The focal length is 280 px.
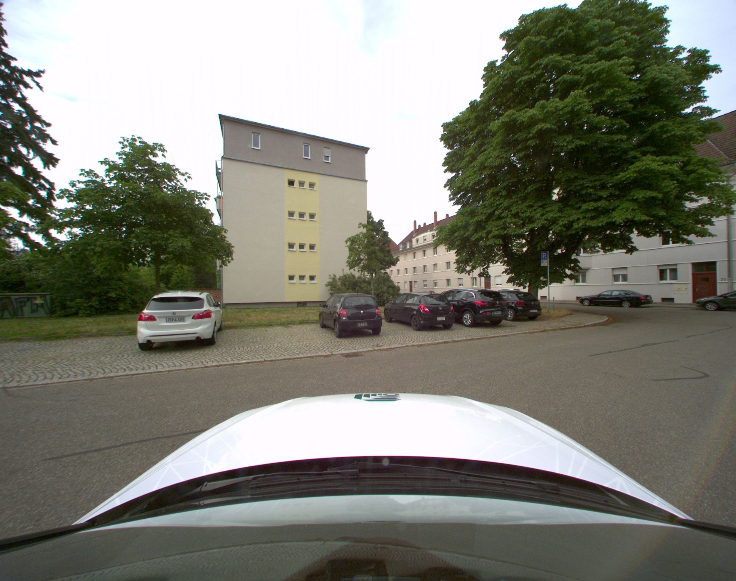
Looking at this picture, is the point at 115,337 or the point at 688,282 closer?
the point at 115,337

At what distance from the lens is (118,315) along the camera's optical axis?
16.6 meters

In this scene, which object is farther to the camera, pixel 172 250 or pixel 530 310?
pixel 530 310

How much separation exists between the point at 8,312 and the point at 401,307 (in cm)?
2146

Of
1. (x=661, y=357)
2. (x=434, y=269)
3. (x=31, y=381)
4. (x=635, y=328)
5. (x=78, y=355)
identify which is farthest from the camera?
(x=434, y=269)

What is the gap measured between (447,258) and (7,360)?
48.1 metres

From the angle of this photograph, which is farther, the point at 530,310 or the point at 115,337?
the point at 530,310

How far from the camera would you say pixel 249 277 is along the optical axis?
22.5m

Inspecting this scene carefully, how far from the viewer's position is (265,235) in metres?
23.0

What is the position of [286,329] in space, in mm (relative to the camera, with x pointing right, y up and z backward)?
(-3483, -1628, -11134)

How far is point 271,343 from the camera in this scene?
338 inches

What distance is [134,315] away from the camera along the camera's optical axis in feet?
55.7

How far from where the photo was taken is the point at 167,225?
11518 millimetres

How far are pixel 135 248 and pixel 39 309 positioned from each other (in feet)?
31.5

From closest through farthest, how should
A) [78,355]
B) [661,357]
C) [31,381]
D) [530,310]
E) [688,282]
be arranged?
[31,381]
[661,357]
[78,355]
[530,310]
[688,282]

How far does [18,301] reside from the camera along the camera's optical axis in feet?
50.2

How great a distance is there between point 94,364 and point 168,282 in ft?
207

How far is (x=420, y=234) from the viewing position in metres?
56.2

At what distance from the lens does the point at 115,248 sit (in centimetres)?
966

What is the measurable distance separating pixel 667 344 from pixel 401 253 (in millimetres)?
56210

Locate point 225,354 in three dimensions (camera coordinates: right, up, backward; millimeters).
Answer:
(-3861, -1683, -7177)

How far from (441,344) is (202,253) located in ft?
33.9

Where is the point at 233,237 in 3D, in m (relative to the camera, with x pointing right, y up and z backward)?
(-11.13, 4.09, -22.01)
